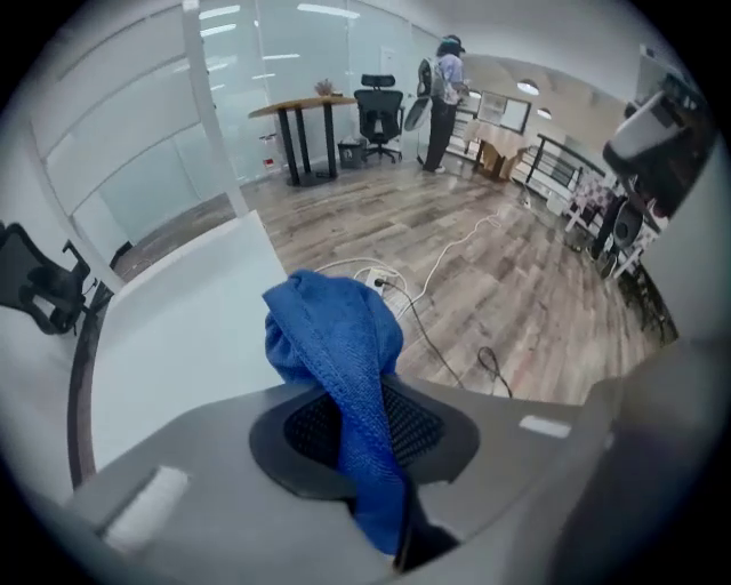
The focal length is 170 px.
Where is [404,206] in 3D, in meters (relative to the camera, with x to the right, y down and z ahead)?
(0.341, -0.640, 1.232)

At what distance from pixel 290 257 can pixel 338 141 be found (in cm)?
228.8

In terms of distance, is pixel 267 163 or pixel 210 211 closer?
pixel 210 211

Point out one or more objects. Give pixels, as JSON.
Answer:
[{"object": "blue cloth", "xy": [336, 342]}]

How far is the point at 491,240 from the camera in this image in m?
1.010

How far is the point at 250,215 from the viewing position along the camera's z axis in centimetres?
28.6

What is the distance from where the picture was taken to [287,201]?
50.94 inches

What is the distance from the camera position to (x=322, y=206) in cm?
121.7

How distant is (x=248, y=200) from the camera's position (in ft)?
4.524

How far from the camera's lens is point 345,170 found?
5.800 feet

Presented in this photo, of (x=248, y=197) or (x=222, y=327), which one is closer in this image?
(x=222, y=327)

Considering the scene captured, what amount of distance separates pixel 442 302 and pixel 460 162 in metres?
3.245

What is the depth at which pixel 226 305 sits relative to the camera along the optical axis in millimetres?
168

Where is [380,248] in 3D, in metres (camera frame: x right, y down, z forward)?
(0.109, -0.220, 0.915)

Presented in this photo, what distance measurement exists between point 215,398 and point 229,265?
0.170 m

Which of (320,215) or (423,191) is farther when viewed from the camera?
(423,191)

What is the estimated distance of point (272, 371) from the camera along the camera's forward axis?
13.1 cm

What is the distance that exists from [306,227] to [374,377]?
43.18 inches
